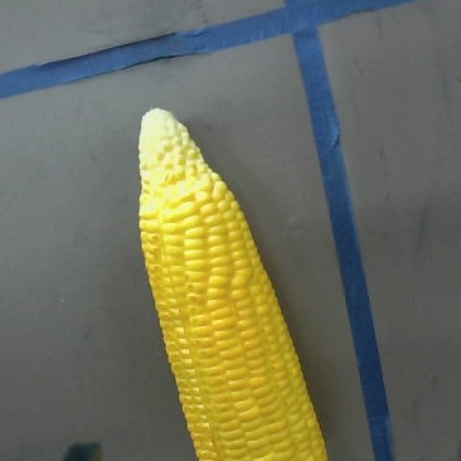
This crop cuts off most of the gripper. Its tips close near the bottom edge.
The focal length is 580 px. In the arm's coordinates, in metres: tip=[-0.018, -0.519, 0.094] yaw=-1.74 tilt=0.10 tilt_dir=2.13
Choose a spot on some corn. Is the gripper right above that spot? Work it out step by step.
Corn: pixel (253, 426)
Where the gripper would land: (275, 373)
Error right in the image ≈ -0.009 m
Error up in the image ≈ -0.019 m
Image right, in the arm's axes = (cos(yaw), sin(yaw)) = (cos(-1.74), sin(-1.74)) = (-0.168, -0.986)
Image up, in the arm's axes = (-sin(yaw), cos(yaw)) = (0.986, -0.168)
Move = error right × image right + error up × image up = -0.009 × (-0.168, -0.986) + (-0.019) × (0.986, -0.168) = (-0.017, 0.012) m
New position = tip + move = (-0.018, -0.519) + (-0.017, 0.012) = (-0.035, -0.507) m
Distance to move = √((-0.017)² + 0.012²) = 0.021 m
Lined up (within 0.02 m)? 0.021 ≥ 0.02, so no
